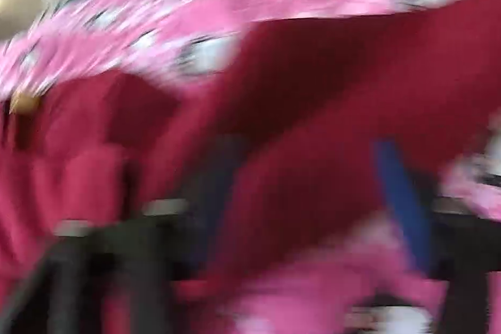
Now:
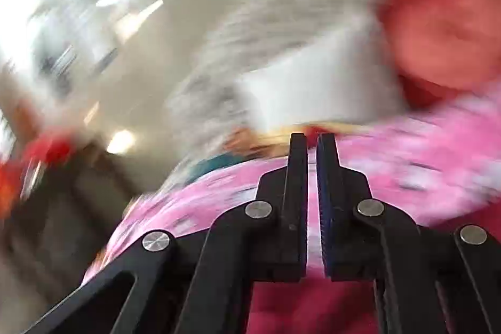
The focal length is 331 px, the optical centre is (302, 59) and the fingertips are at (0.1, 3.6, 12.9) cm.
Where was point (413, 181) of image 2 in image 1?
out of view
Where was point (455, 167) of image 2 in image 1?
out of view
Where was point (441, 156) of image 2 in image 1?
out of view
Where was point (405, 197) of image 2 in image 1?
[304, 5]
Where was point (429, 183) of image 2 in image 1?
out of view
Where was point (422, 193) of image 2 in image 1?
out of view
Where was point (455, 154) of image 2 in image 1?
out of view
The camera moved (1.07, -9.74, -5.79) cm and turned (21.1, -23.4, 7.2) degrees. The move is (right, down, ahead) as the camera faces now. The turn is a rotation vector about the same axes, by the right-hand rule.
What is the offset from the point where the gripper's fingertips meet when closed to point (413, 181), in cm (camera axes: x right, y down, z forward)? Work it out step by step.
In image 1: out of view, so can't triangulate
Estimated depth ≈ 32.7 cm
Right of the camera ≈ 11.9 cm
Down from the camera ≈ 13.1 cm
Offset = (right, down, depth) - fingertips = (11.9, 13.1, 32.7) - (0.1, 3.6, 12.9) = (11.8, 9.5, 19.8) cm
Between the fingers? no
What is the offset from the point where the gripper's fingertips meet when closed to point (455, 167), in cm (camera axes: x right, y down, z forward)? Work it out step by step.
In image 1: out of view, so can't triangulate
Estimated depth ≈ 29.3 cm
Right of the camera ≈ 15.2 cm
Down from the camera ≈ 10.7 cm
Offset = (right, down, depth) - fingertips = (15.2, 10.7, 29.3) - (0.1, 3.6, 12.9) = (15.1, 7.1, 16.4) cm
Between the fingers? no
